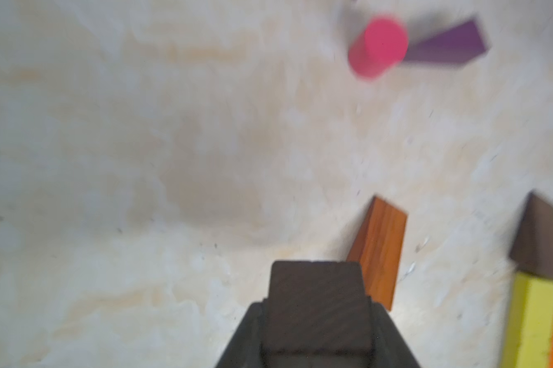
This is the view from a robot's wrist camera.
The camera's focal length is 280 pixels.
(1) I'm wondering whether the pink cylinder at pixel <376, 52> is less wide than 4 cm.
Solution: Yes.
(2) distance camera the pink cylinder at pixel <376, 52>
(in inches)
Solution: That's 6.7 in.
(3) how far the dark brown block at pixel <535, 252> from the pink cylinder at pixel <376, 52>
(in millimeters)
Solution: Somewhere around 179 mm.
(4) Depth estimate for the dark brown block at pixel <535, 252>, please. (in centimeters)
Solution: It's 20.1 cm away.
